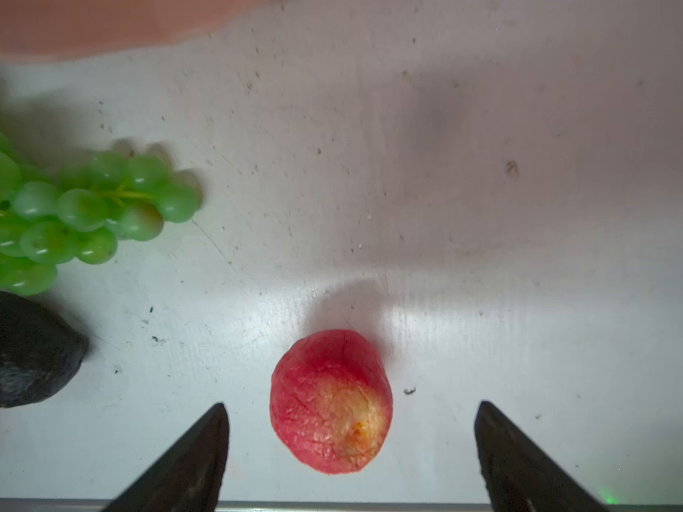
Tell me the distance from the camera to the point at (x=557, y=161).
It's roughly 128 mm from the lens.

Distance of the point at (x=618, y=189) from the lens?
Somewhere near 127 mm.

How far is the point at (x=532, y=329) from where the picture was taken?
I'd say 146 mm.

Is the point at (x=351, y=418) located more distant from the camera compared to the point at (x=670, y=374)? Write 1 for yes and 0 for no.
0

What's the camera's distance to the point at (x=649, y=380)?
The depth is 143 mm.

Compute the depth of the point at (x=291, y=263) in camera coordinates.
About 157 mm from the camera.

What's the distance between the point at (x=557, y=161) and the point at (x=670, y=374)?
Approximately 120 mm.

